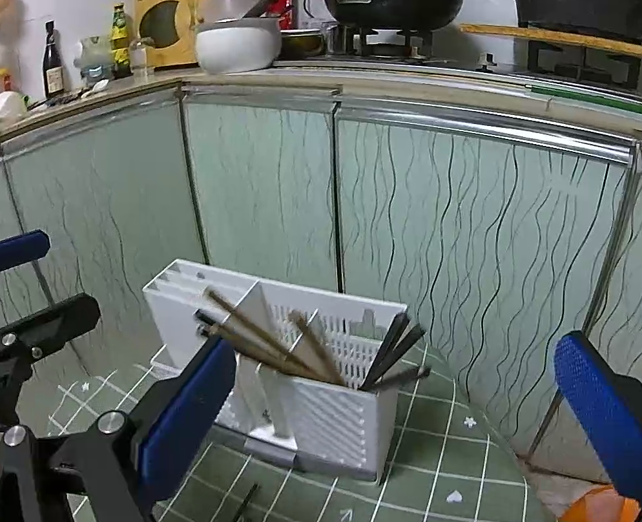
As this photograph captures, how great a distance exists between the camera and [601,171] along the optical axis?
385mm

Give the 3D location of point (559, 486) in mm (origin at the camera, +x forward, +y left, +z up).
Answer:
(636, -477, -500)

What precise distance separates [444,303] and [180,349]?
0.432m

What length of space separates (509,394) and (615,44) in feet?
2.070

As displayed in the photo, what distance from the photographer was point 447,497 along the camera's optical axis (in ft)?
1.098

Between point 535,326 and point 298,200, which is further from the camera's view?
point 298,200

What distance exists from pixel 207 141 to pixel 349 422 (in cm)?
72.4

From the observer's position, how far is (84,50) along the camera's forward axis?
1.002 metres

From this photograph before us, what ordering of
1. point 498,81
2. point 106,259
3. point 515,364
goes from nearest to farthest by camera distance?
point 498,81
point 515,364
point 106,259

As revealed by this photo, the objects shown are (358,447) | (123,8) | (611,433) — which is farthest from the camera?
(123,8)

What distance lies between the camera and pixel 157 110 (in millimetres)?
812

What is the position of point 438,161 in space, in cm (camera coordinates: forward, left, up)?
(52.9, -16.4, 14.0)

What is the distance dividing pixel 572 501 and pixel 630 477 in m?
0.838

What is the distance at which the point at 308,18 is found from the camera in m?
1.169

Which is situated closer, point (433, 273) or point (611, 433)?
point (611, 433)

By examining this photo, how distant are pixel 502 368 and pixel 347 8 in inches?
29.97

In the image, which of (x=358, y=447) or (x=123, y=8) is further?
(x=123, y=8)

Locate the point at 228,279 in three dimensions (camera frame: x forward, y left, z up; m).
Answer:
(0.369, 0.087, -0.018)

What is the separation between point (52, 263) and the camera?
27.93 inches

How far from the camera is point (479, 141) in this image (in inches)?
18.76

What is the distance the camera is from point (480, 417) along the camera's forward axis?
417mm

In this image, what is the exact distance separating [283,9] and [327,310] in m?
1.113

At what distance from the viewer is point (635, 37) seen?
43.0 centimetres
